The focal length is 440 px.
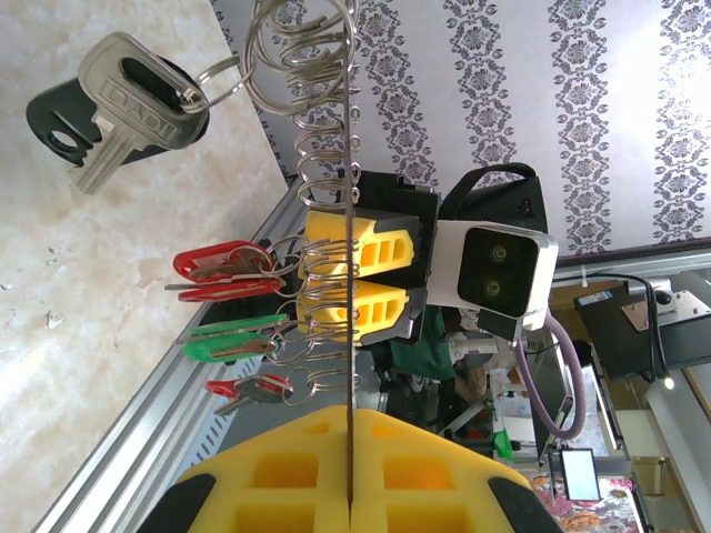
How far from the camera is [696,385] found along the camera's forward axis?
14.418ft

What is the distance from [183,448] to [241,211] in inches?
12.28

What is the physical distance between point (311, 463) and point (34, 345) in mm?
342

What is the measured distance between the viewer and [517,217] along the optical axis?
292mm

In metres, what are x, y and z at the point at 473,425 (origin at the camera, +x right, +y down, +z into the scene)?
(1.013, 1.255, 3.509)

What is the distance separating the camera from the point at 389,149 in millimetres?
758

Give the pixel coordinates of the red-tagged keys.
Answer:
(223, 272)

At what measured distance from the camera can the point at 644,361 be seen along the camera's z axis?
666 mm

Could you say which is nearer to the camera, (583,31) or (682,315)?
(583,31)

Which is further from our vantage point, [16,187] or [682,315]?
[682,315]

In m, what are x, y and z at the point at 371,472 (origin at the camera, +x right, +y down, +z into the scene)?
(0.004, 0.031, 0.066)

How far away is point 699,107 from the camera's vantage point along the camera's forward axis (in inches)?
24.53

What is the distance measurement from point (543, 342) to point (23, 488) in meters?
0.89

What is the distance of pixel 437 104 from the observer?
70.1 cm

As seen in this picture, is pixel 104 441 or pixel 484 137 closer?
pixel 104 441

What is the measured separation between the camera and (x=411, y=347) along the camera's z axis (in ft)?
3.29

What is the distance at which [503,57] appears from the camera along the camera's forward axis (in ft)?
2.11

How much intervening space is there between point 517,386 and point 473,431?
505 millimetres
